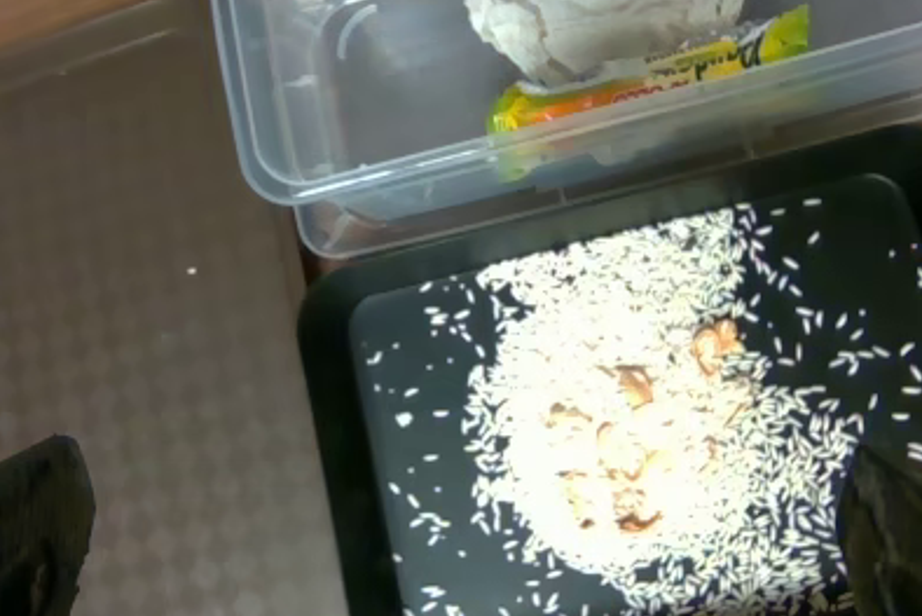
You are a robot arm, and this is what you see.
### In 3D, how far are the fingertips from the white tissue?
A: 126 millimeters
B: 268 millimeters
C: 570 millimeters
B: 268 millimeters

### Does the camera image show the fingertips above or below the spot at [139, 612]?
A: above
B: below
A: above

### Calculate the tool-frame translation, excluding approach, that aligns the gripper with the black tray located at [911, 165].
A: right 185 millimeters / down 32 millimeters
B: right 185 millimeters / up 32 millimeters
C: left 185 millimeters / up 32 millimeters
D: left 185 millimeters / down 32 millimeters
A: right 185 millimeters / down 32 millimeters

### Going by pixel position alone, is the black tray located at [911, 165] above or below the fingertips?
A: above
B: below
A: above

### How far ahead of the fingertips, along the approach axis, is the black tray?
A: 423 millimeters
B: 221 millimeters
B: 221 millimeters

